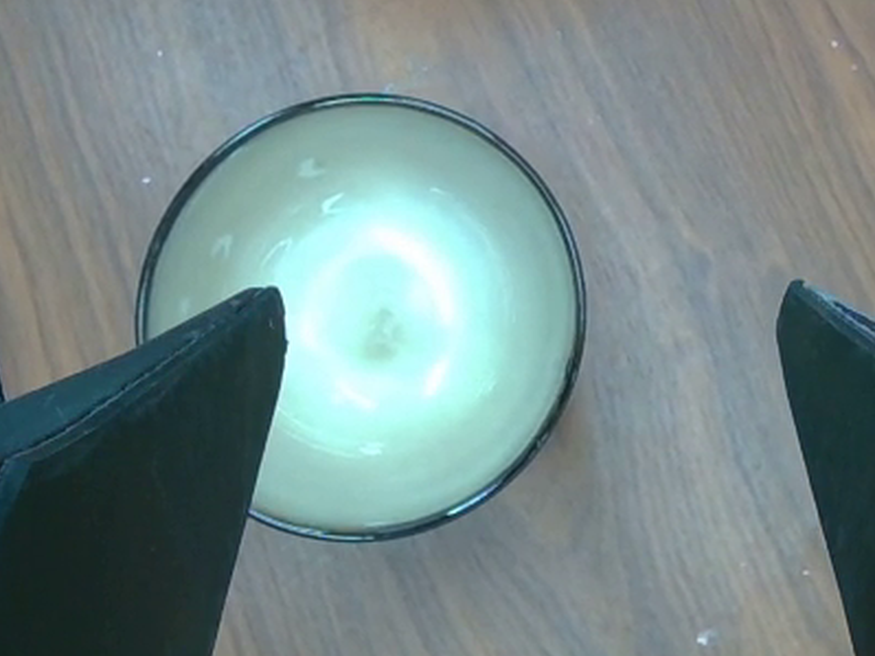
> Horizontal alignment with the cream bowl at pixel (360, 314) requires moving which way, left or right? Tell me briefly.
Hmm, left.
